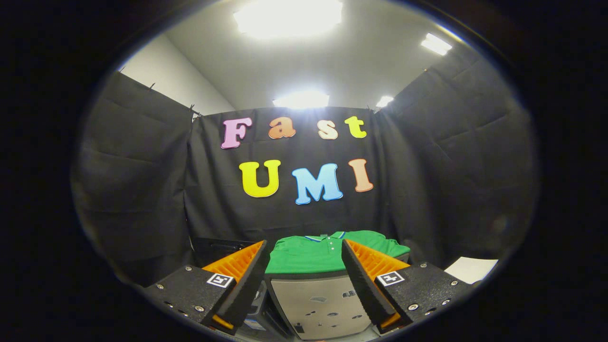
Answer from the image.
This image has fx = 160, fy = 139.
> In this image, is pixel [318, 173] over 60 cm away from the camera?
Yes
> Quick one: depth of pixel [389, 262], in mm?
90 mm, roughly.
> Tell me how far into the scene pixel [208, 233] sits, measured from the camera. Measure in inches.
Somewhere near 34.5 in.
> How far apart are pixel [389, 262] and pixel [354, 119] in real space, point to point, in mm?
The distance is about 1479 mm.
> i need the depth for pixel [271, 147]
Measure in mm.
Depth: 1201 mm.
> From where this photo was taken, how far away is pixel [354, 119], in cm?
It's about 133.6 cm away.
